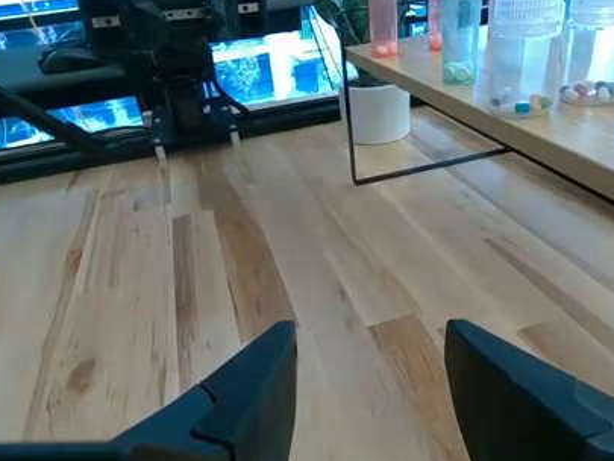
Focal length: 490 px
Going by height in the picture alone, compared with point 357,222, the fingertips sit lower.
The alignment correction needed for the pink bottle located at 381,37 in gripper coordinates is 3.1 centimetres to the right and 8.4 centimetres up.
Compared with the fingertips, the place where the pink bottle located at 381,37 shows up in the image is higher.
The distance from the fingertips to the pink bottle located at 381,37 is 38.2 centimetres.
